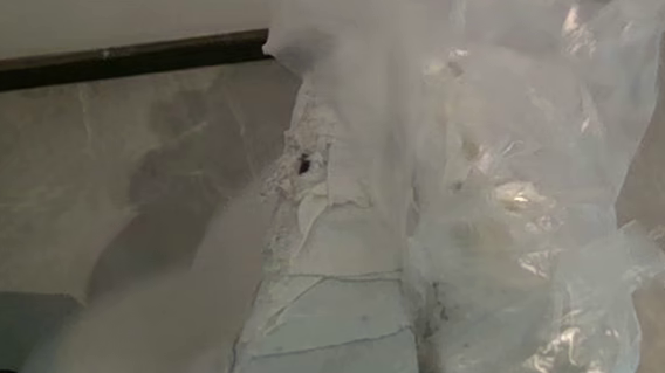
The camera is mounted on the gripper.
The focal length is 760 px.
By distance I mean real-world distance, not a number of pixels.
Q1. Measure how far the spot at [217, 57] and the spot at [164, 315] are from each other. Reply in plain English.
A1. As the crow flies, the spot at [217, 57] to the spot at [164, 315] is 0.272 meters.

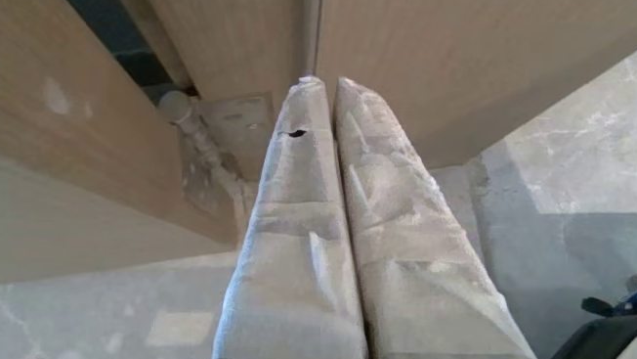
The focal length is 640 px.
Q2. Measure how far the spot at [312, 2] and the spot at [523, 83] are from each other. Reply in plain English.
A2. As the crow flies, the spot at [312, 2] to the spot at [523, 83] is 0.192 meters.

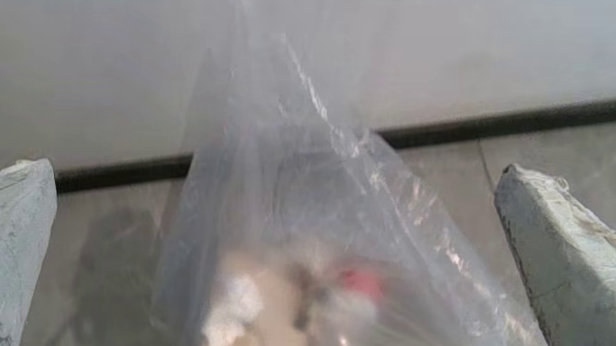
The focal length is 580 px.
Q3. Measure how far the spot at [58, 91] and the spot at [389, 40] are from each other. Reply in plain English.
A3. As the crow flies, the spot at [58, 91] to the spot at [389, 40] is 0.358 meters.

